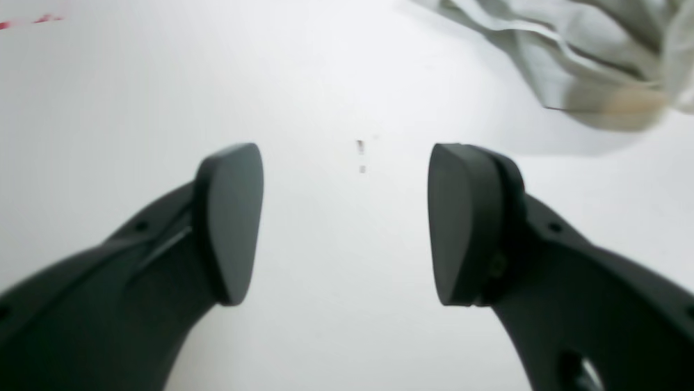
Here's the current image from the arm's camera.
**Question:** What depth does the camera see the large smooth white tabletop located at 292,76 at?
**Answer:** 258 mm

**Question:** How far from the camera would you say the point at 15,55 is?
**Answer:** 302 mm

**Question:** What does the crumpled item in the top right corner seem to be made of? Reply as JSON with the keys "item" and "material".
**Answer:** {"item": "crumpled item in the top right corner", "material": "fabric"}

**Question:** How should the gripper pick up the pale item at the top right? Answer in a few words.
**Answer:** Pinch a raised fold gently.

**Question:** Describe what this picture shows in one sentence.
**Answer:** Two dark gripper fingers are open over a mostly bare white surface, with a crumpled pale grey cloth at the top right, a small red mark at the top left and a couple of tiny dark marks near the middle.

